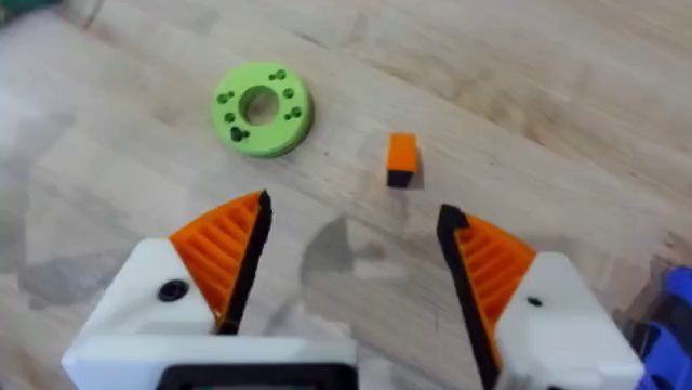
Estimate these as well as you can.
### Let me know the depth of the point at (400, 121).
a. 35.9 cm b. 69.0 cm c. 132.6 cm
a

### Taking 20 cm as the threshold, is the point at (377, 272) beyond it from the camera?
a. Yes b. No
a

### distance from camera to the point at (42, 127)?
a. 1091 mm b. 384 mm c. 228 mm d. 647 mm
b

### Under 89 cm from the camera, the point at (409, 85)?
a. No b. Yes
b

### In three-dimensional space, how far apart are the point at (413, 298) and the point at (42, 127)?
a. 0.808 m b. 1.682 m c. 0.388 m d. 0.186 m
c

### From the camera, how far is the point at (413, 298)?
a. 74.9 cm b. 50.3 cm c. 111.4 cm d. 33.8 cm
d

